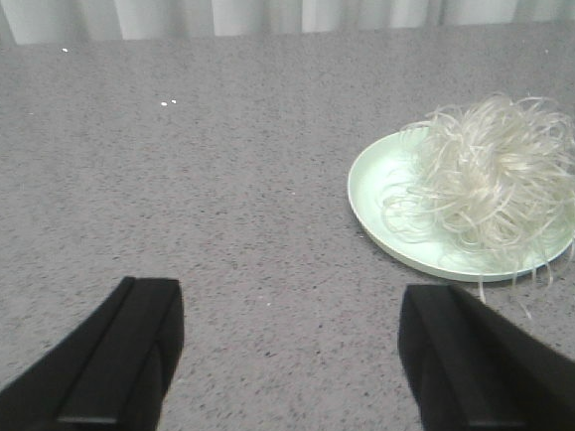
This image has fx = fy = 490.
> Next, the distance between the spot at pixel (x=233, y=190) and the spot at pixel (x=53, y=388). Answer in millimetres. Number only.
377
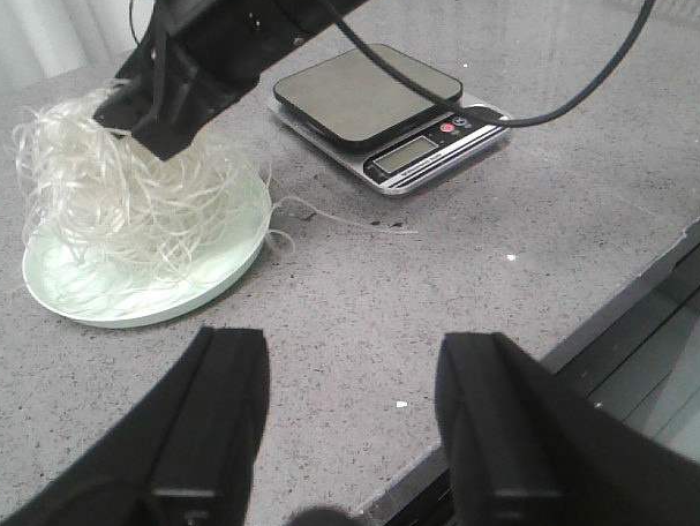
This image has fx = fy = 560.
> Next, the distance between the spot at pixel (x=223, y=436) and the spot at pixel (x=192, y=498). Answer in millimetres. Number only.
10
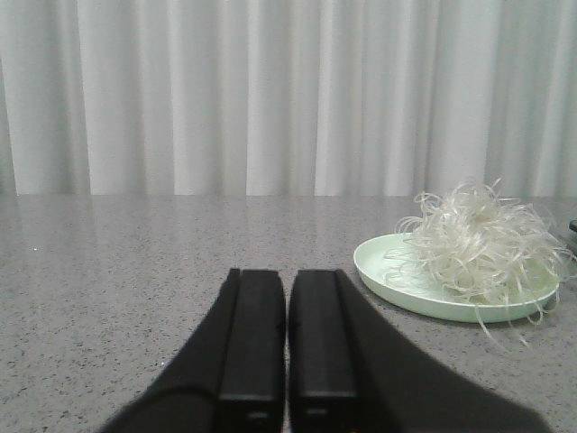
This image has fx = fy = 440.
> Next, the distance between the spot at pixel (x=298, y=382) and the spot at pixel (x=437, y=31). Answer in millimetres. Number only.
795
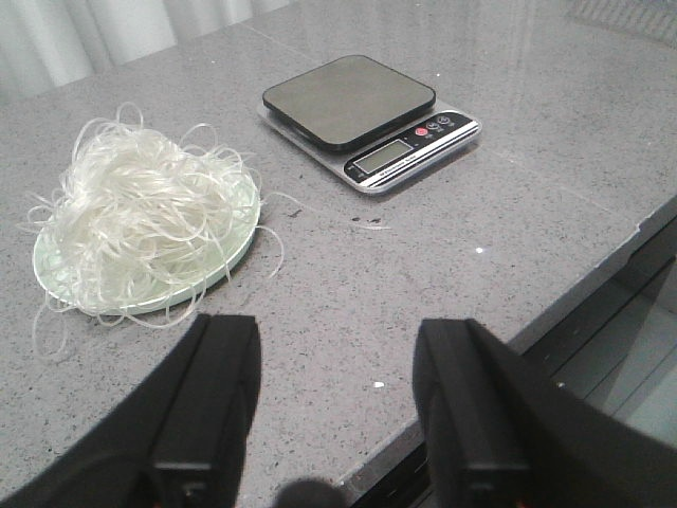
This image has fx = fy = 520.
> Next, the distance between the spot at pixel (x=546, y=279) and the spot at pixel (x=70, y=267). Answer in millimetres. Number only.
339
